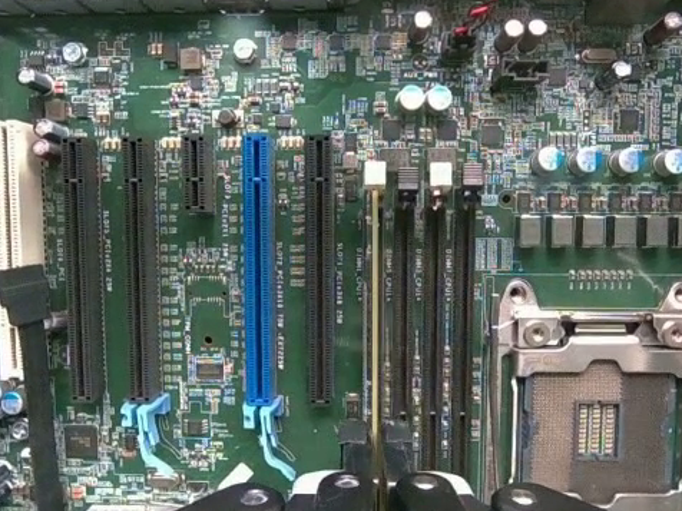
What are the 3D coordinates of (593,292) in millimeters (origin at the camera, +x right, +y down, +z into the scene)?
(86, 13, 191)

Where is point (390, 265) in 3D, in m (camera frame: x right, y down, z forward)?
(0.017, 0.003, 0.192)

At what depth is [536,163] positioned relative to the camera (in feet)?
0.606

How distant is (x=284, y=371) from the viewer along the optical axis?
19.8 centimetres

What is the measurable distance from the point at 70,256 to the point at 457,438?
5.75 inches

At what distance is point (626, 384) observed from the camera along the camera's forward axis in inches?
7.48

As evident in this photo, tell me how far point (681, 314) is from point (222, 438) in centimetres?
16.4

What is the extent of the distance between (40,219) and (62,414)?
0.230ft

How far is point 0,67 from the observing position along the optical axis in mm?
195

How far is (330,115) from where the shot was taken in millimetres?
192

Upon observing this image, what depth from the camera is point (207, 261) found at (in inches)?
7.74

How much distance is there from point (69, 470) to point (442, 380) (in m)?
0.138

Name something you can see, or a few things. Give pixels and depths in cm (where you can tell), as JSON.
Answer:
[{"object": "board", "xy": [222, 82], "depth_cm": 19.3}, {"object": "empty socket", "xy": [601, 411], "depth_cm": 19.2}, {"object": "ram", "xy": [374, 325]}]

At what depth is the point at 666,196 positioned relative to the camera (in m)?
0.188

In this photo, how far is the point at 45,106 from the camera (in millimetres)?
194
